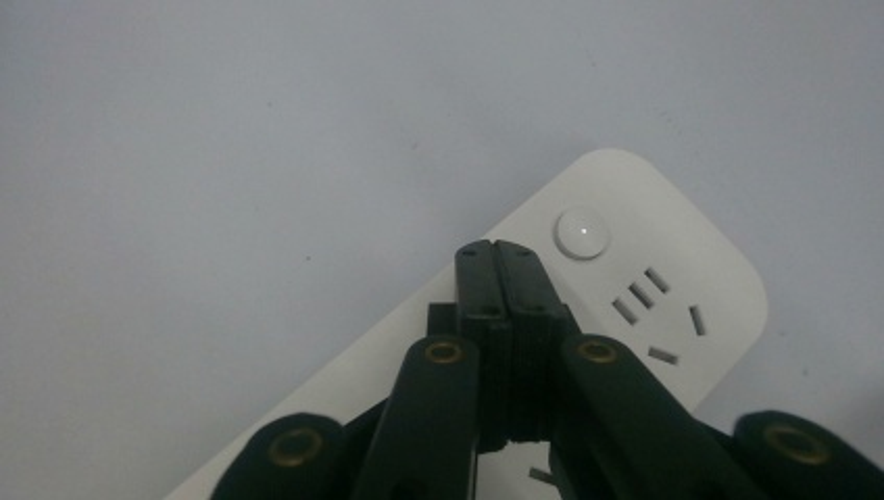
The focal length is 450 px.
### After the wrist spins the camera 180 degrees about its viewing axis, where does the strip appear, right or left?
left

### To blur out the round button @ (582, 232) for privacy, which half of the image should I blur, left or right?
right

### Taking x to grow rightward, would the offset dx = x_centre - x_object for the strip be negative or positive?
negative

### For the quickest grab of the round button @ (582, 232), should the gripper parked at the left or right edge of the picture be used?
right

